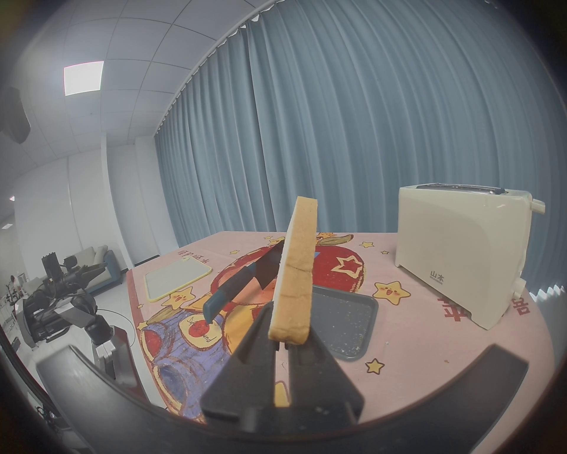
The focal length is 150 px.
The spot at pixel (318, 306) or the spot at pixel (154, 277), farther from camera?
The spot at pixel (154, 277)
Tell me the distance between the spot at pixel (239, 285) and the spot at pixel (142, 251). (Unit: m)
3.933 m
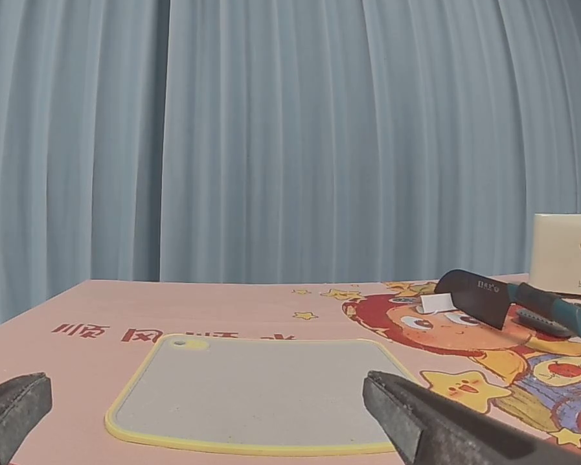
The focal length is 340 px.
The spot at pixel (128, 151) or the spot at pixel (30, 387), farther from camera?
The spot at pixel (128, 151)
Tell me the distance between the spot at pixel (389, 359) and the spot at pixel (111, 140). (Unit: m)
1.123 m
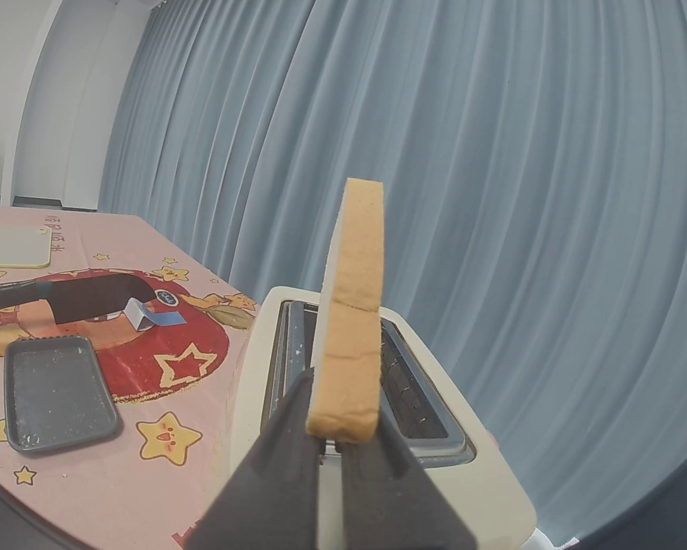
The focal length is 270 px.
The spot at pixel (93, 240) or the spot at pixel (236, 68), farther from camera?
The spot at pixel (236, 68)
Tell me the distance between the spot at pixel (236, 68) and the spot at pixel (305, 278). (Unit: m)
1.232 m
